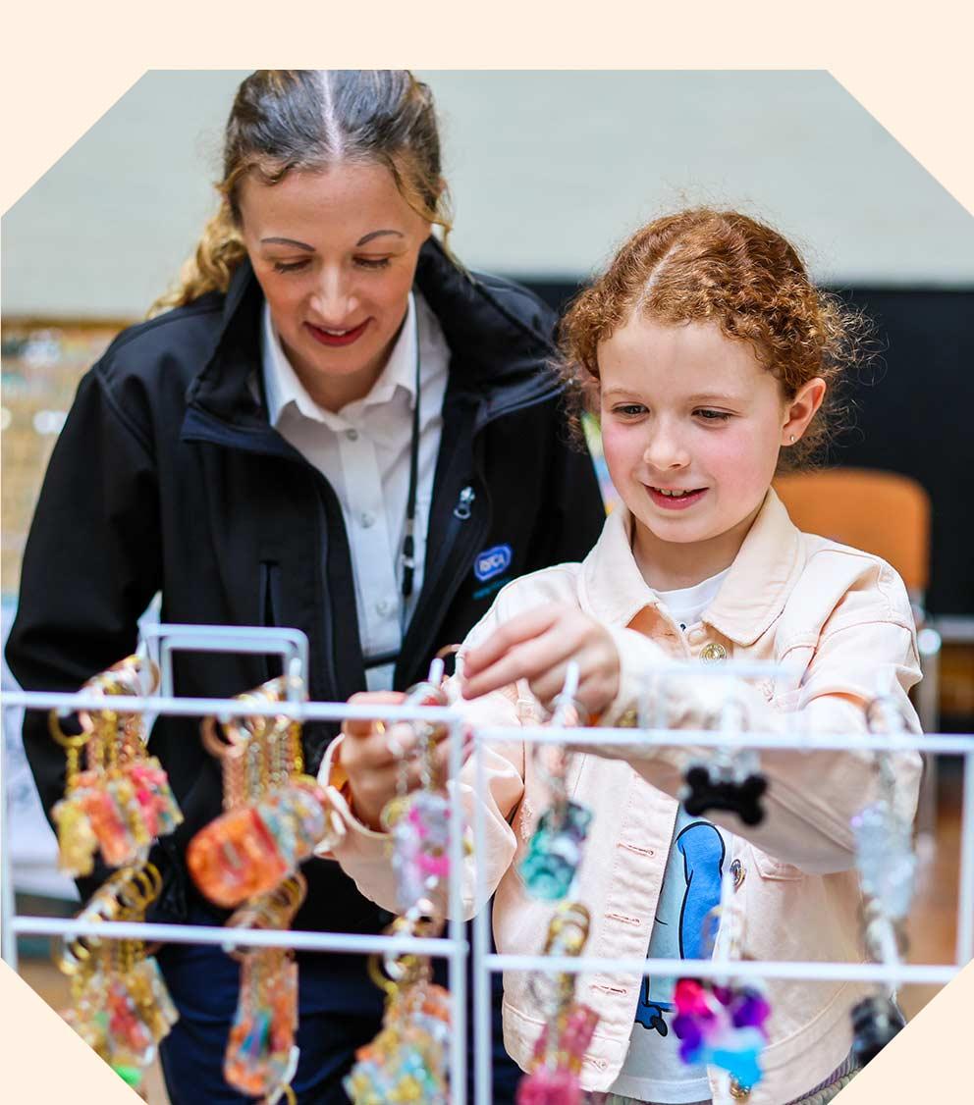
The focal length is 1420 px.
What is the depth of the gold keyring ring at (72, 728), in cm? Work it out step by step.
Endpoints: (49, 728), (91, 728)
True size ≈ 3.4 cm
Size in pixels = 91 − 49 = 42 px
Depth = focal length × true size ÷ size in pixels = 1420 × 3.4 ÷ 42 = 115.0 cm
